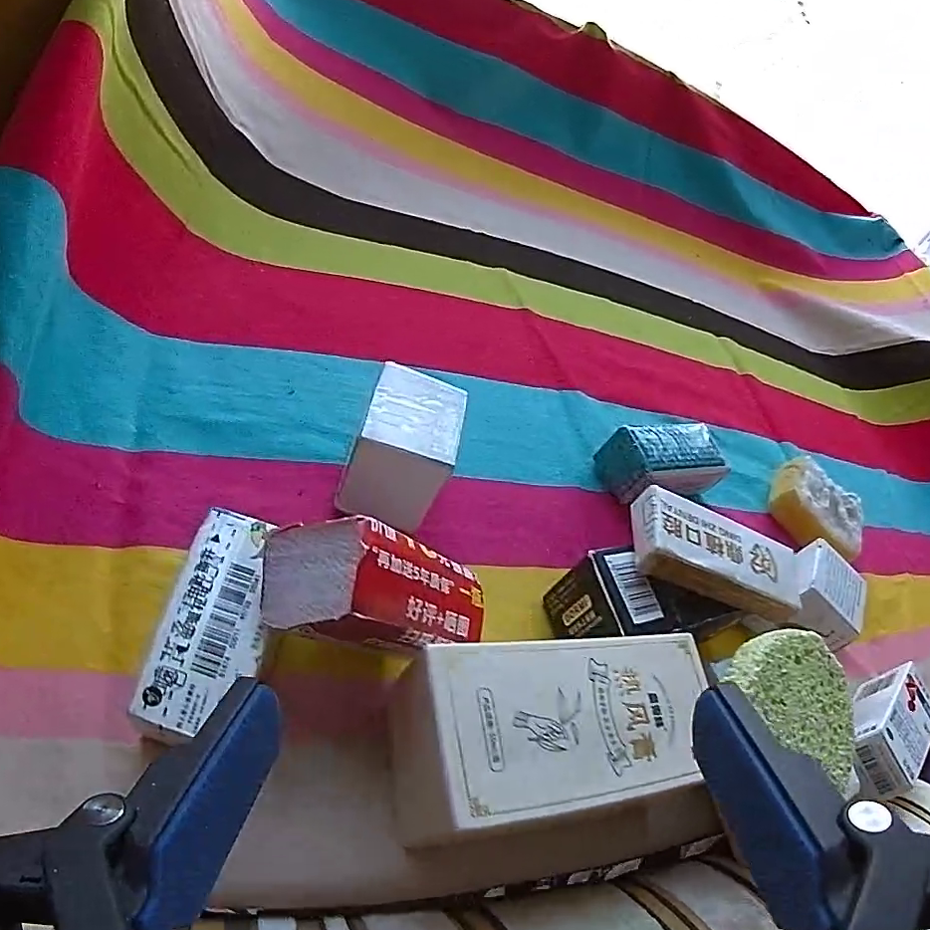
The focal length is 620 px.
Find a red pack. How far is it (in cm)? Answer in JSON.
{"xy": [353, 578], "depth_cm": 14.5}
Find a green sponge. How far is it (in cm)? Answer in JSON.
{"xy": [791, 676], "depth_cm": 19.8}
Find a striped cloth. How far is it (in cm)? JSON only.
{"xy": [276, 168], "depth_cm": 31.4}
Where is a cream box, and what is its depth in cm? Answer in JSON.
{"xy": [503, 735], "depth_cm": 15.1}
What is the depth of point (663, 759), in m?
0.166
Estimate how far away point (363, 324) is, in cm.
29.1
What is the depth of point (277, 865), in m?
0.154
